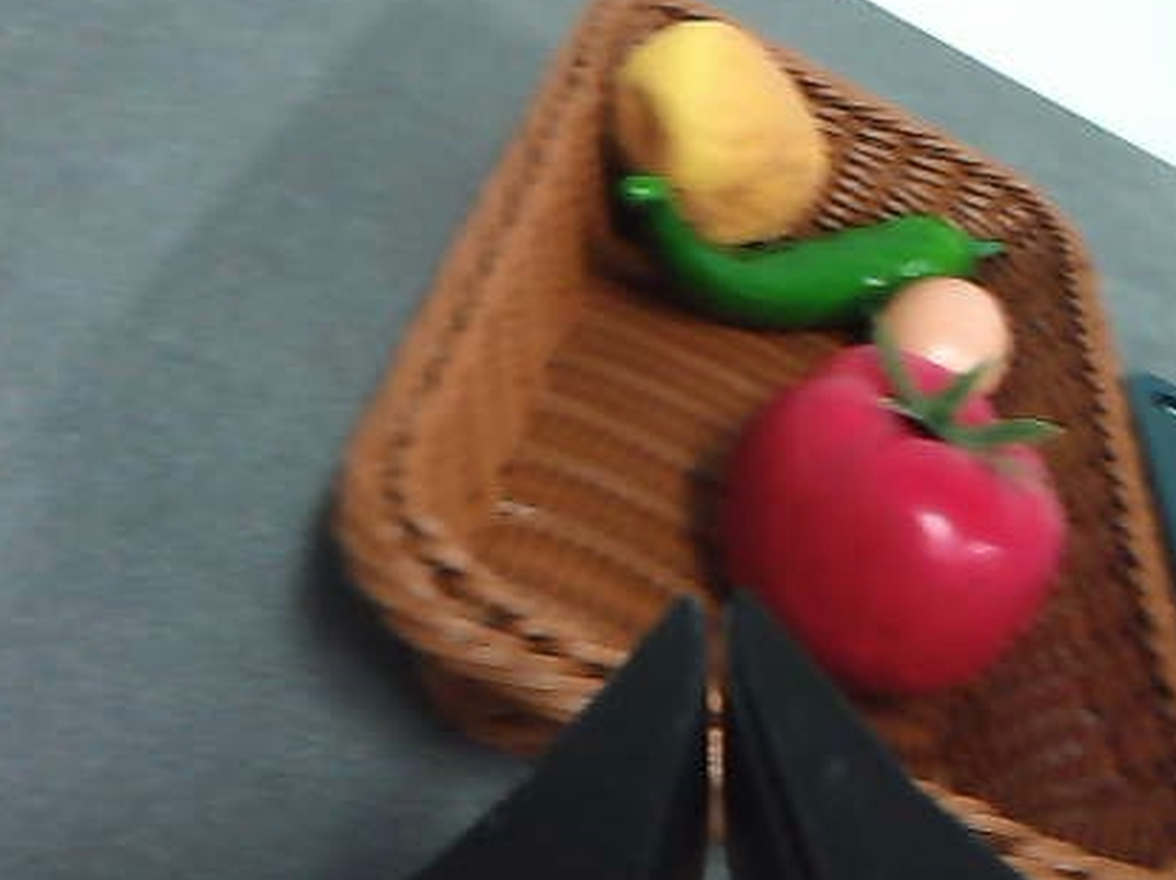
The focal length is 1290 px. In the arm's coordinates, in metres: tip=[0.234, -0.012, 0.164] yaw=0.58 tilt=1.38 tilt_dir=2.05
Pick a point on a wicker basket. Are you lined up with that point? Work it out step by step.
Wicker basket: pixel (539, 442)
Spot straight below the gripper: below the picture
Error right in the picture ≈ 0.011 m
Error up in the picture ≈ 0.177 m
Picture right, in the arm's axes = (cos(yaw), sin(yaw)) = (cos(0.58), sin(0.58)) = (0.836, 0.548)
Picture up, in the arm's axes = (-sin(yaw), cos(yaw)) = (-0.548, 0.836)
Move = error right * picture right + error up * picture up = 0.011 * (0.836, 0.548) + 0.177 * (-0.548, 0.836) = (-0.088, 0.154) m
Goal = tip + move = (0.234, -0.012) + (-0.088, 0.154) = (0.146, 0.142) m
Length of the move = sqrt((-0.088)^2 + 0.154^2) = 0.177 m
Lined up (within 0.02 m)? 0.177 >= 0.02, so no
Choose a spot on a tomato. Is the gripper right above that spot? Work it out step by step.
Tomato: pixel (901, 548)
Spot straight below the gripper: below the picture
Error right in the picture ≈ 0.079 m
Error up in the picture ≈ 0.118 m
Picture right, in the arm's axes = (cos(yaw), sin(yaw)) = (cos(0.58), sin(0.58)) = (0.836, 0.548)
Picture up, in the arm's axes = (-sin(yaw), cos(yaw)) = (-0.548, 0.836)
Move = error right * picture right + error up * picture up = 0.079 * (0.836, 0.548) + 0.118 * (-0.548, 0.836) = (0.001, 0.142) m
Goal = tip + move = (0.234, -0.012) + (0.001, 0.142) = (0.235, 0.130) m
Length of the move = sqrt(0.001^2 + 0.142^2) = 0.142 m
Lined up (within 0.02 m)? 0.142 >= 0.02, so no
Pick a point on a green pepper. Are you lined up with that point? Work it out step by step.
Green pepper: pixel (824, 280)
Spot straight below the gripper: below the picture
Error right in the picture ≈ 0.085 m
Error up in the picture ≈ 0.266 m
Picture right, in the arm's axes = (cos(yaw), sin(yaw)) = (cos(0.58), sin(0.58)) = (0.836, 0.548)
Picture up, in the arm's axes = (-sin(yaw), cos(yaw)) = (-0.548, 0.836)
Move = error right * picture right + error up * picture up = 0.085 * (0.836, 0.548) + 0.266 * (-0.548, 0.836) = (-0.075, 0.269) m
Goal = tip + move = (0.234, -0.012) + (-0.075, 0.269) = (0.159, 0.257) m
Length of the move = sqrt((-0.075)^2 + 0.269^2) = 0.279 m
Lined up (within 0.02 m)? 0.279 >= 0.02, so no
